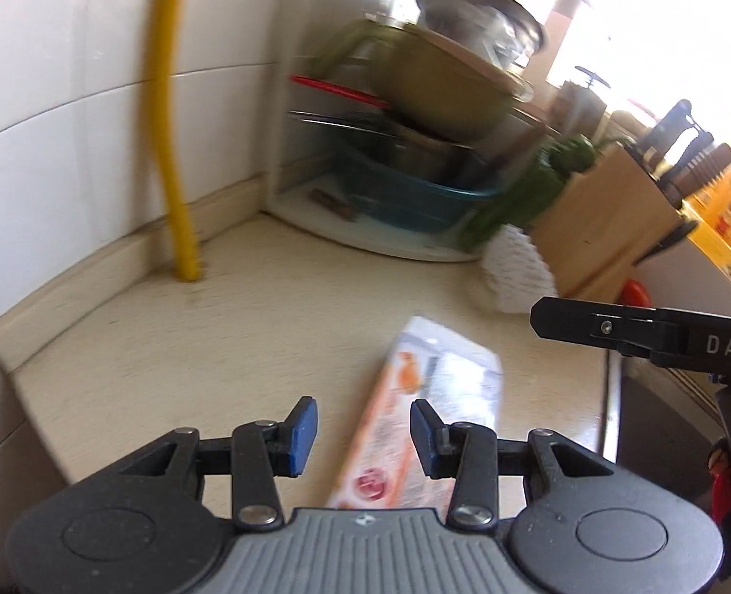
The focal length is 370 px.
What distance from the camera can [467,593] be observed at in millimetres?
39

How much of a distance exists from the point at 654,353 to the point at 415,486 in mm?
149

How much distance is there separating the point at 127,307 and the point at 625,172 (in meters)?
0.49

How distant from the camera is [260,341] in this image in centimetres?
27.0

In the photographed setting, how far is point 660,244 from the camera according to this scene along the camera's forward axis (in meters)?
0.31

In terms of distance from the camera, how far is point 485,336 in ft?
1.12

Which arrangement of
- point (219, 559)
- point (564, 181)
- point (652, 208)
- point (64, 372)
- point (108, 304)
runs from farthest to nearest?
point (564, 181) → point (652, 208) → point (108, 304) → point (64, 372) → point (219, 559)

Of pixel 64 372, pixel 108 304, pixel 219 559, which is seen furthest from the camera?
pixel 108 304

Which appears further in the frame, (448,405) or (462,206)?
(462,206)

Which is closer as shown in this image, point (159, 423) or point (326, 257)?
point (159, 423)

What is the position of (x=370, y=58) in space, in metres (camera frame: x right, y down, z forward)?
(0.005, -0.248, 0.322)

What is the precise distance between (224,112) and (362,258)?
20.2cm

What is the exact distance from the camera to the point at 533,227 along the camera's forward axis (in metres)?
0.40

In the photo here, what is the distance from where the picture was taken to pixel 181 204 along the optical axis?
25.6 cm

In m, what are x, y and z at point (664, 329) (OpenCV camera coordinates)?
(0.131, 0.012, 0.121)

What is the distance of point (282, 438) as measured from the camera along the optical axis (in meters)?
0.10

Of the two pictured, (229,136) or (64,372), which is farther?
(229,136)

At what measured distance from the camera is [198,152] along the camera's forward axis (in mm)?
280

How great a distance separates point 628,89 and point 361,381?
554mm

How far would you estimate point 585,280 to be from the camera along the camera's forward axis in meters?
0.37

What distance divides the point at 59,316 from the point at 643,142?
58.0 cm

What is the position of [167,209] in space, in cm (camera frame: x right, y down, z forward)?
(-15.4, -7.1, 25.2)

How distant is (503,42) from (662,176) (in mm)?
231
